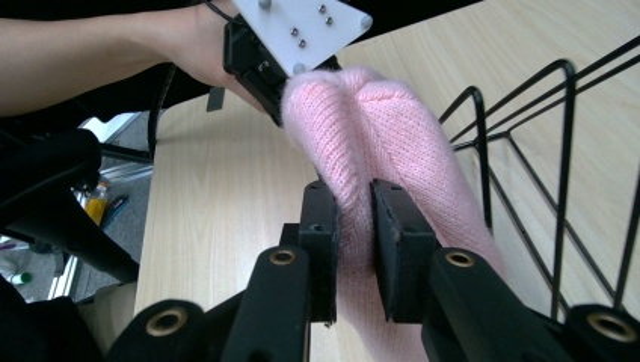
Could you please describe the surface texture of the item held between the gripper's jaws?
It has a fine, ribbed knit texture.
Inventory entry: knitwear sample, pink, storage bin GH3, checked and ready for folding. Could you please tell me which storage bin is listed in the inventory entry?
Storage bin GH3.
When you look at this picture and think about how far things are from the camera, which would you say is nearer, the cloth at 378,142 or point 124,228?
the cloth at 378,142
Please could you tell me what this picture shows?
The picture shows a black two-jawed gripper pinching a soft pink knitted item above a light wooden table, next to a black wire rack.
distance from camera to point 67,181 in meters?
0.385 m
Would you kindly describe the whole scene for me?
A black gripper is holding a pink knitted item over a light wood-grain table, with a black wire rack to the right. At the top left, a person's arm reaches in beside another device with a white plate on it. Part of the cluttered floor is visible at the left.
